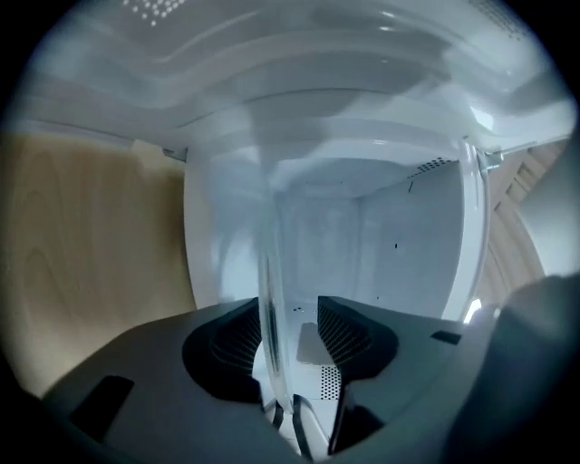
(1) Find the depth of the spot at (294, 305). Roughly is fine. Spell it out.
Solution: Thirty-one centimetres.
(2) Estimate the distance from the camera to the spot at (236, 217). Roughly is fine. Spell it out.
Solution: Twelve centimetres.
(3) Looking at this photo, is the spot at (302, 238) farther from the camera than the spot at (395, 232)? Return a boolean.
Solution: True
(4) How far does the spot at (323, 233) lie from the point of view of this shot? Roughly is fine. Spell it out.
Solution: Thirty-one centimetres.
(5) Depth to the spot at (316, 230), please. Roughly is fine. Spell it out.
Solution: Thirty-one centimetres.
